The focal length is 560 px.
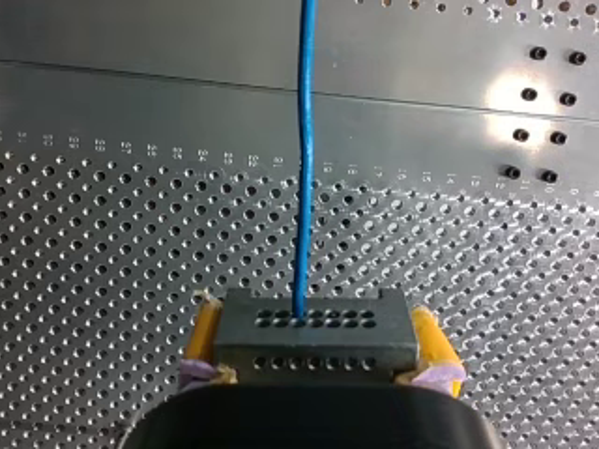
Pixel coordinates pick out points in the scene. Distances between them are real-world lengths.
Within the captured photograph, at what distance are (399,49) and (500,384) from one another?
12.07 inches

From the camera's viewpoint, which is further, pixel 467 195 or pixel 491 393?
pixel 491 393

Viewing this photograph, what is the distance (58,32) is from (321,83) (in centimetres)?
19.6

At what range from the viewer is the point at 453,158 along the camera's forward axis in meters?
0.45

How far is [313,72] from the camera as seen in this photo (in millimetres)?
430

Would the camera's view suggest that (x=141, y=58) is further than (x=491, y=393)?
No

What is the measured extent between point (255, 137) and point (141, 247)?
133 millimetres

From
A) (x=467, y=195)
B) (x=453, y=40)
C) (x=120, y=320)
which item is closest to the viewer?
(x=453, y=40)

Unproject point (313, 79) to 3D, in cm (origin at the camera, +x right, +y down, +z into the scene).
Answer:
(1.1, -11.0, 43.1)

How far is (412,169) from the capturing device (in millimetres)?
450

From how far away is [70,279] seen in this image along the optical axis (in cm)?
47.9

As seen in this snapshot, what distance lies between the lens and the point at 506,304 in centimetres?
48.2

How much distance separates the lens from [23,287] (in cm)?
48.1

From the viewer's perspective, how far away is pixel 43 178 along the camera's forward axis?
0.46m

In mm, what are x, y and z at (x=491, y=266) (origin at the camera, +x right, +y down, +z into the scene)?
(162, 36, 473)

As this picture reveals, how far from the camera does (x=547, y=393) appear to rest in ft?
1.67

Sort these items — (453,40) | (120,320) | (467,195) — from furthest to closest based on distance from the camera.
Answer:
(120,320) > (467,195) > (453,40)

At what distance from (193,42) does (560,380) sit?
1.399 ft

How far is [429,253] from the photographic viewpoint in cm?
47.0

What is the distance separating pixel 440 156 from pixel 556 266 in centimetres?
14.2

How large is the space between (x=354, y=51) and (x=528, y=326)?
0.910ft

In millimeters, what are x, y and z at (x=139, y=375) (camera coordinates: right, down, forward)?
(-143, 135, 504)

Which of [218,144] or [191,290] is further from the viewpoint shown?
[191,290]
